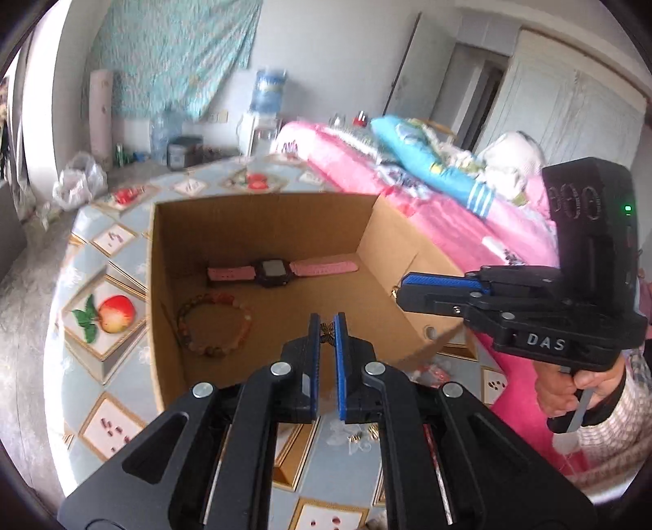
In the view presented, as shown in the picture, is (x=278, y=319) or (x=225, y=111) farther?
(x=225, y=111)

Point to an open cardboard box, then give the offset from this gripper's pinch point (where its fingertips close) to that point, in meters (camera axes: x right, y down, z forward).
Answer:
(163, 326), offset (-0.126, 0.017, 0.026)

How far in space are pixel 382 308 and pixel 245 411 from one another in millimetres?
303

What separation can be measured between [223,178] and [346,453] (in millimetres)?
551

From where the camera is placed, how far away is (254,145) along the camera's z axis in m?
1.827

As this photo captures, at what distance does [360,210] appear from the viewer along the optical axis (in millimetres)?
360

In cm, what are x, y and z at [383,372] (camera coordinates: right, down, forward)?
(1.9, 3.8, 7.7)

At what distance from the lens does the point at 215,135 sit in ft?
5.778

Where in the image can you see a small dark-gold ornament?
(327,334)

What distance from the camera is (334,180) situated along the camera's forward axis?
2.219ft

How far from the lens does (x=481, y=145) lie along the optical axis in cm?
218.9

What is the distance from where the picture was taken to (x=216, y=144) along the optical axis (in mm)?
1822

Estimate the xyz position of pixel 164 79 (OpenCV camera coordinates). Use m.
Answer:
(-1.213, -1.337, 1.187)

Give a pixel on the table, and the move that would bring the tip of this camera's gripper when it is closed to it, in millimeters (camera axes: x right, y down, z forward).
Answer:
(122, 252), offset (-301, -45, 145)

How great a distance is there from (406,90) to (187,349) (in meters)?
2.955

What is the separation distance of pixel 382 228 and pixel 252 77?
1.974 meters

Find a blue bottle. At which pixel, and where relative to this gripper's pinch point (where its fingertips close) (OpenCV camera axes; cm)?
(267, 94), offset (-45.8, -130.0, 144.2)

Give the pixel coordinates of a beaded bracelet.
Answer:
[214,326]

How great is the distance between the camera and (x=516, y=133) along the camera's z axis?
3.581 feet

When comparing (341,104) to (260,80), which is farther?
(341,104)

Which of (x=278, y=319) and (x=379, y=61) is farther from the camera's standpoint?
(x=379, y=61)

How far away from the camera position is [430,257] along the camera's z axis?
0.953 feet

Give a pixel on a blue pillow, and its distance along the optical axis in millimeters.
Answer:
(432, 162), 726 millimeters
